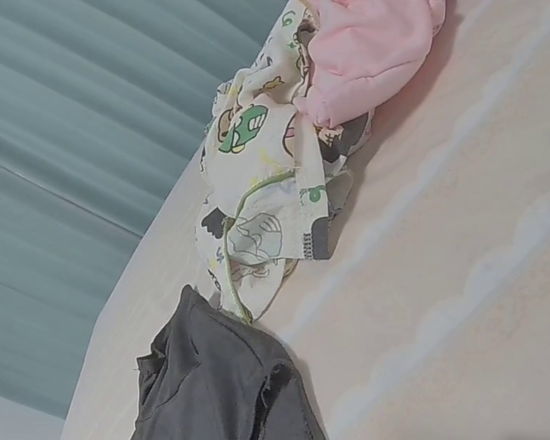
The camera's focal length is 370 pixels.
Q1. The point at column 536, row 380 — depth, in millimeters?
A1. 97 mm.

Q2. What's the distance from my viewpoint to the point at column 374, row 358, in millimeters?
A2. 159 mm.

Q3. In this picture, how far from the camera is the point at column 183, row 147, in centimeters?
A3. 153.7 cm.

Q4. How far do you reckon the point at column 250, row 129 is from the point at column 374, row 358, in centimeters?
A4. 17.9 cm.

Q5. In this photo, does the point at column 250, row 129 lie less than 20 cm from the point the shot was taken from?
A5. No.

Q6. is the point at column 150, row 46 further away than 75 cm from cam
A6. Yes.

